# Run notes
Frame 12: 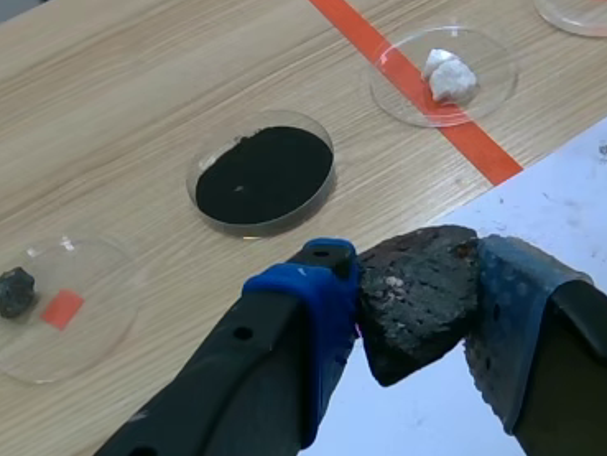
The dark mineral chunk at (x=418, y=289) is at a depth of twelve centimetres.
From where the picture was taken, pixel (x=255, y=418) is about nine centimetres away.
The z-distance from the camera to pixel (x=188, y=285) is thirty-six centimetres.
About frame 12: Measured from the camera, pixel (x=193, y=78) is forty-seven centimetres away.
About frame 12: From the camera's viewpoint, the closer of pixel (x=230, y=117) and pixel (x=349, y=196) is pixel (x=349, y=196).
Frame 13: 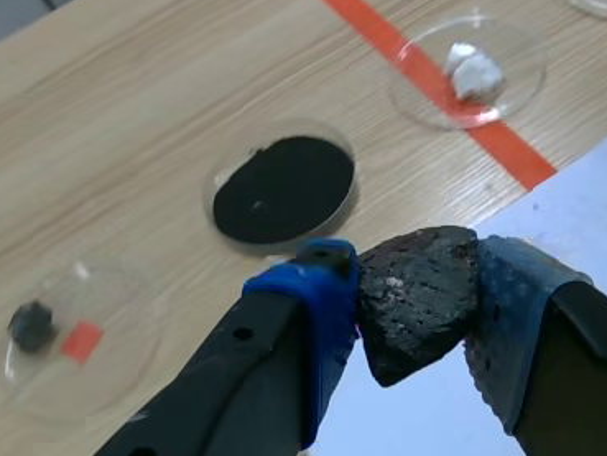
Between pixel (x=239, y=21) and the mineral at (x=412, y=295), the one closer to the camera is the mineral at (x=412, y=295).
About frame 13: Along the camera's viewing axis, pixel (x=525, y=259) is eleven centimetres out.
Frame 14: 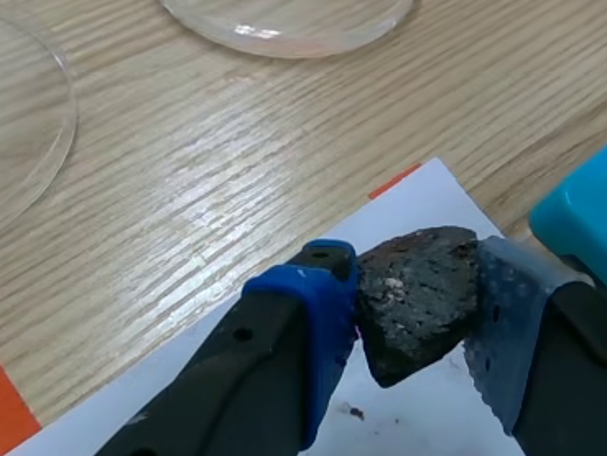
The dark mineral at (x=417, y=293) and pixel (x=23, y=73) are thirteen centimetres apart.
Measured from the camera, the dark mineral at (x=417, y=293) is twelve centimetres away.
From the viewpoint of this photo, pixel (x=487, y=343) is twelve centimetres away.
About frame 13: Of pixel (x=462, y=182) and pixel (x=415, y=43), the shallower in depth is pixel (x=462, y=182).
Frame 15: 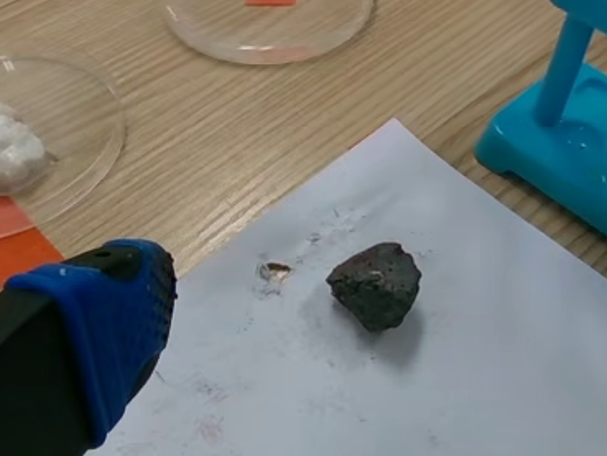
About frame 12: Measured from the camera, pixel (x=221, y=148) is forty-one centimetres away.
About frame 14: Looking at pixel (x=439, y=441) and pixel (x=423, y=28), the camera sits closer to pixel (x=439, y=441).
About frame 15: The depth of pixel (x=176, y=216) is twenty-two centimetres.
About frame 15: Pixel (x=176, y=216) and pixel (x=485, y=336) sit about eleven centimetres from each other.
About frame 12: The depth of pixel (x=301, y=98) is forty-three centimetres.
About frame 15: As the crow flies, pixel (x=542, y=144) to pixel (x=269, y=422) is thirteen centimetres.
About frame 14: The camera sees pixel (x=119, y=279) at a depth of sixteen centimetres.
